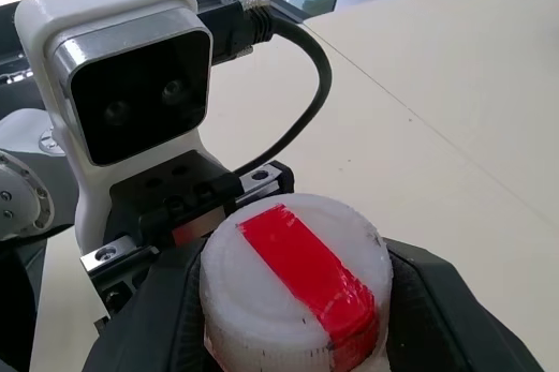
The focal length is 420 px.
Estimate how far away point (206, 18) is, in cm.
12.5
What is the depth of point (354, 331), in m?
0.07
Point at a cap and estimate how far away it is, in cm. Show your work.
Pixel: (294, 279)
Edge pixels: (201, 296), (388, 296)
Span in pixels = 388 − 201 = 187 px
Real span ≈ 3.5 cm
Distance = focal length × real span / span in pixels = 420 × 3.5 / 187 = 7.9 cm
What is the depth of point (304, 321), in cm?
7.4
